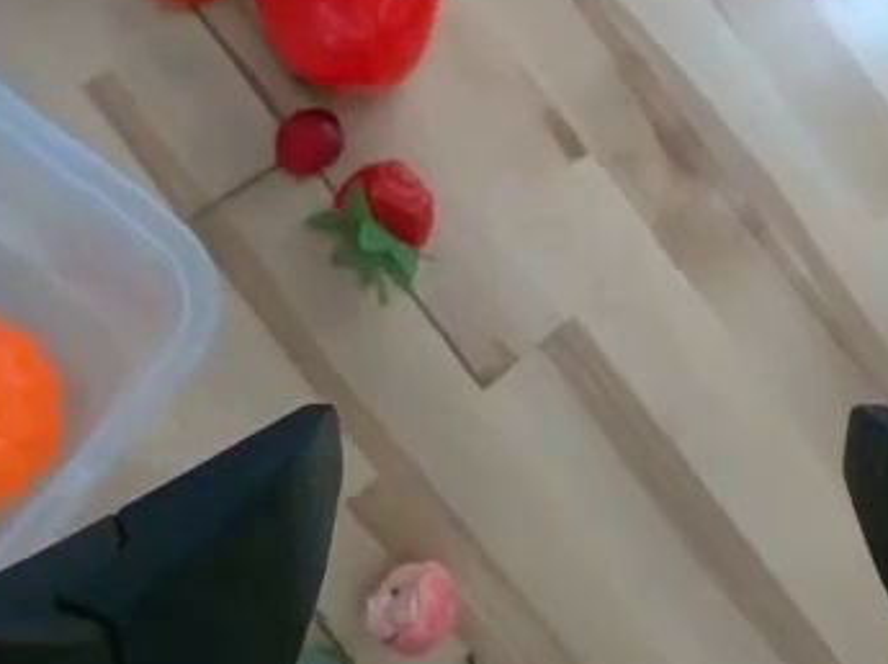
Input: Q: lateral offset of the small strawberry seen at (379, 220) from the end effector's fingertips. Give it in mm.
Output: From here, 60 mm left.
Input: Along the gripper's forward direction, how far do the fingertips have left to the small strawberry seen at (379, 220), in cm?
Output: That'd be 15.2 cm.
